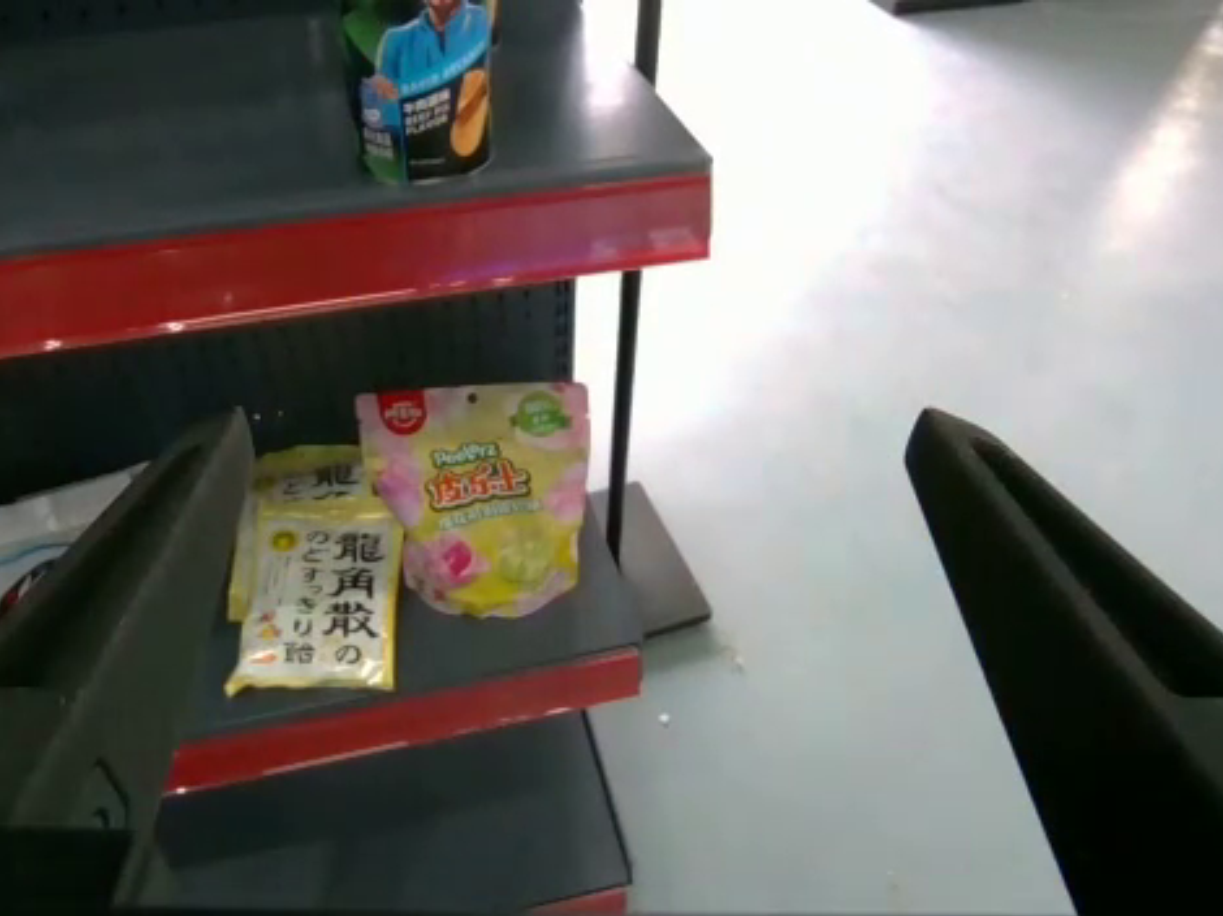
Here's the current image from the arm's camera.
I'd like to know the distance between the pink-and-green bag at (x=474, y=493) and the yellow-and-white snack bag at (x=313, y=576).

17.3 cm

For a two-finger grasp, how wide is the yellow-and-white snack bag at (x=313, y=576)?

11.8 cm

